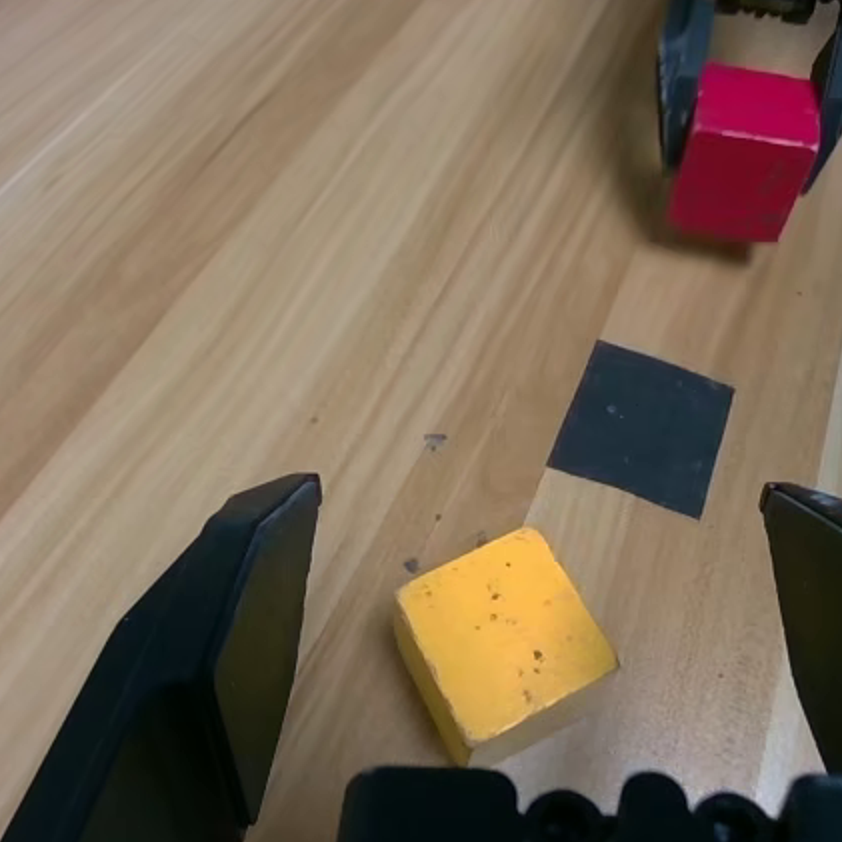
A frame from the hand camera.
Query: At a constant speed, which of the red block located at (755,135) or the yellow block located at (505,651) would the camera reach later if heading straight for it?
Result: the red block
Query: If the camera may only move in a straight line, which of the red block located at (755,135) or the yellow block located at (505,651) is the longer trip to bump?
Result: the red block
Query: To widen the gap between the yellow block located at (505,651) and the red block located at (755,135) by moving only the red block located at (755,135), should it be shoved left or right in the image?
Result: right
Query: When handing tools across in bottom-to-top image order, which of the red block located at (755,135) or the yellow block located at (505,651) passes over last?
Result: the red block
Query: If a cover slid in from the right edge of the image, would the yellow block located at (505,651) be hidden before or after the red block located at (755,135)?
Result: after
